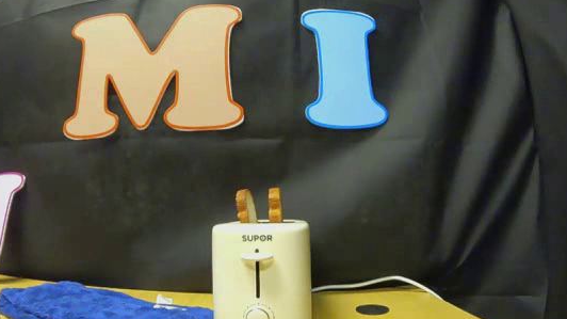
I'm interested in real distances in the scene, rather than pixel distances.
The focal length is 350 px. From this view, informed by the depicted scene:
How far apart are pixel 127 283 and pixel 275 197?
43.9cm

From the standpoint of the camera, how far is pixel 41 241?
644mm

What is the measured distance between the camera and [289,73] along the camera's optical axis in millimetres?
712

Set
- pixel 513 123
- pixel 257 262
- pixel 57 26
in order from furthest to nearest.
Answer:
pixel 57 26
pixel 513 123
pixel 257 262

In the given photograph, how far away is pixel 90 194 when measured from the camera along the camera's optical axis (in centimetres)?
66.0

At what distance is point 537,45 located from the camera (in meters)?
0.582

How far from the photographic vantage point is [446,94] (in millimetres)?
668

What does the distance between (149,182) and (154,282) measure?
0.247m

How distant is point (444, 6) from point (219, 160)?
0.708 meters

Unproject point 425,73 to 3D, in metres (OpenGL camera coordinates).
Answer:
(0.311, 0.226, -0.696)

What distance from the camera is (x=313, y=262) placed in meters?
0.654

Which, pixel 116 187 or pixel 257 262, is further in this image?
pixel 116 187

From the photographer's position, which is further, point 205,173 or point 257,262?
point 205,173

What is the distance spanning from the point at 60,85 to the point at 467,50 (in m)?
0.937

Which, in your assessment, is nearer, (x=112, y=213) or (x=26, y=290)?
(x=26, y=290)

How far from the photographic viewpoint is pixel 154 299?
60.0cm

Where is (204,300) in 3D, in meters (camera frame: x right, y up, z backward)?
(-0.159, -0.314, -0.616)

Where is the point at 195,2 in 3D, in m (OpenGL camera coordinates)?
(-0.203, 0.433, -0.727)

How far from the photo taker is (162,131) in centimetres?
68.0

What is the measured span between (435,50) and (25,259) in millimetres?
1132

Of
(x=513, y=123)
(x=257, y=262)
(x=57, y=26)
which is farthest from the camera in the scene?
(x=57, y=26)

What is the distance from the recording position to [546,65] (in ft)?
1.827

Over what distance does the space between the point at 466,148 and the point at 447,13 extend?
40.5 centimetres
